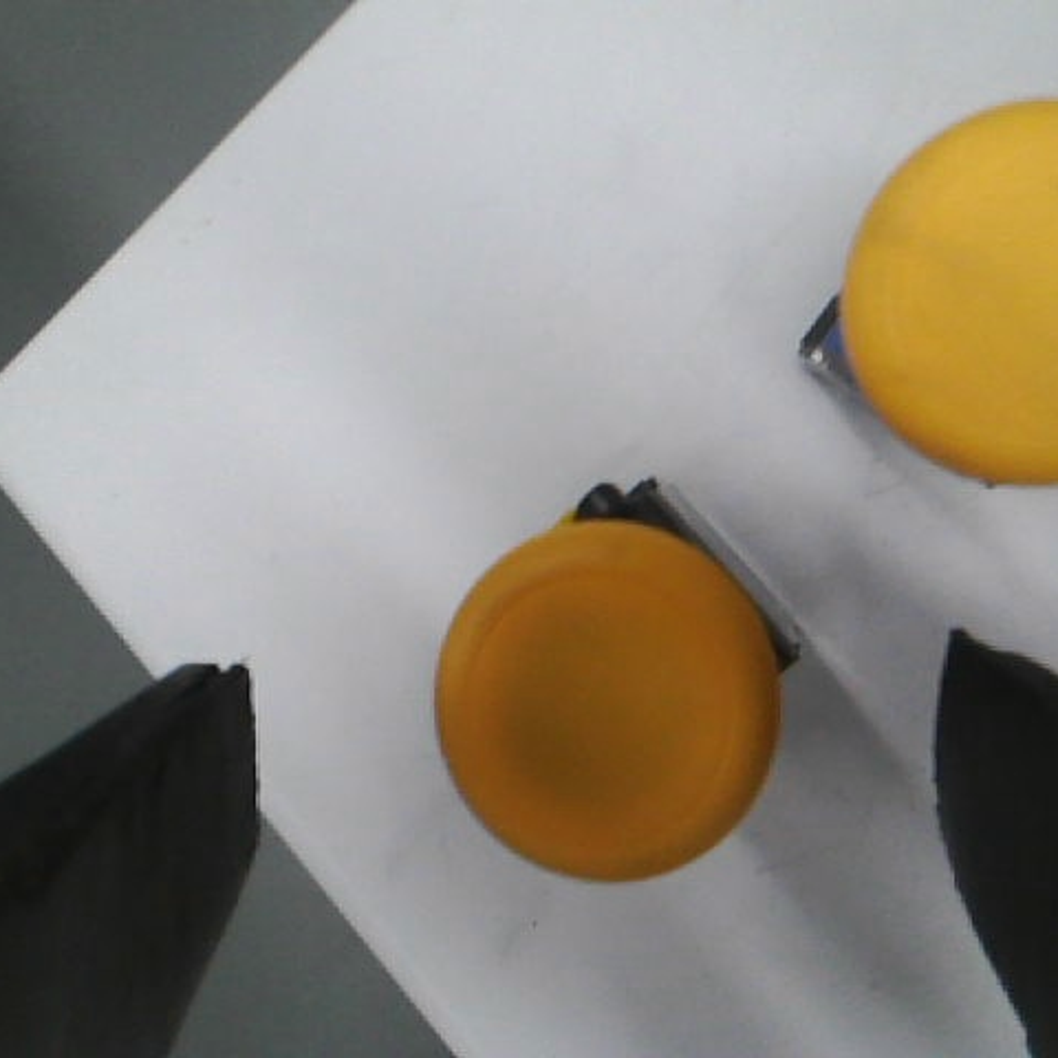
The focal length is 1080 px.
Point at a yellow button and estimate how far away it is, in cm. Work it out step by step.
Position in the image: (1043, 298)
Opposite edges: (1043, 102), (1043, 481)
Span in the image = 481 − 102 = 379 px
True span ≈ 3.8 cm
Depth = focal length × true span ÷ span in the image = 1080 × 3.8 ÷ 379 = 10.8 cm
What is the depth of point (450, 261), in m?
0.20
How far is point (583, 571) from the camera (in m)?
0.12
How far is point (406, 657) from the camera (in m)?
0.20
